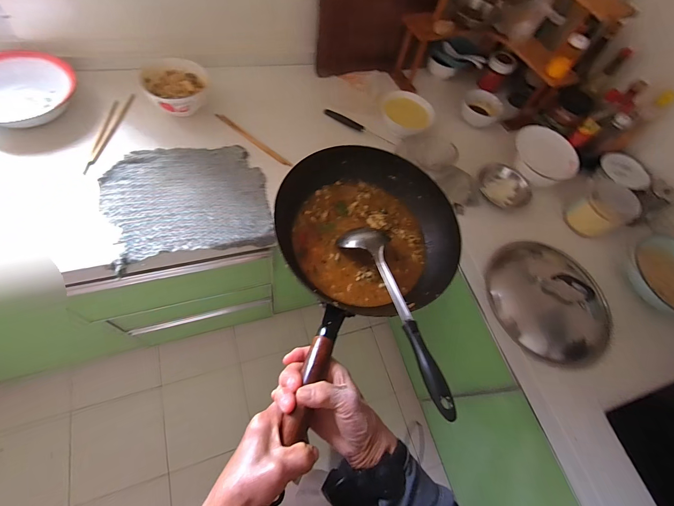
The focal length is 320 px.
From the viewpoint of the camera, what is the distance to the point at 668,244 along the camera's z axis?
0.74 meters

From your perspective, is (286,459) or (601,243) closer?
(286,459)

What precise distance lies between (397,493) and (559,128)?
3.285 ft

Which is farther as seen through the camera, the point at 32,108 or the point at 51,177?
the point at 32,108

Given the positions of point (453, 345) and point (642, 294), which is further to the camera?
point (453, 345)

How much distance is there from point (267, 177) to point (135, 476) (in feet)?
3.61

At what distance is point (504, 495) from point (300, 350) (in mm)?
1179

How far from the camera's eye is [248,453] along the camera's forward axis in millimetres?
322

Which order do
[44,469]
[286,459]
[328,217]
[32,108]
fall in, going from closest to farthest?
1. [286,459]
2. [328,217]
3. [32,108]
4. [44,469]

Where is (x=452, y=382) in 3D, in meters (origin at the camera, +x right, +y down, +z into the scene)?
(0.497, 0.559, 1.372)

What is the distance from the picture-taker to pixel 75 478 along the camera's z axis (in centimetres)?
104.4

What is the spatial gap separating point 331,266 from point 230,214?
1.032ft

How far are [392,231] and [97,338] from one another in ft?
5.90

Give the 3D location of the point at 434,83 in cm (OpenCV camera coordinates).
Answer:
(32.6, -56.6, 106.7)

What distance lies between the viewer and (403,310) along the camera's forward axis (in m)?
0.44

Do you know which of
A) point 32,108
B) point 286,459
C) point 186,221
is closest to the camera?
point 286,459

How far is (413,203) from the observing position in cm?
59.5

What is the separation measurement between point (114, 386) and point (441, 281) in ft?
4.27

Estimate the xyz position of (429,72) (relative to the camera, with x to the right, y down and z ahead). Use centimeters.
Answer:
(30.5, -59.4, 104.7)

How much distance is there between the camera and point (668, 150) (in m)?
1.11

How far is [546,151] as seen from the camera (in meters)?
0.86

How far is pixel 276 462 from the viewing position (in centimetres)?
31.1

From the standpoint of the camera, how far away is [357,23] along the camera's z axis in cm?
87.6
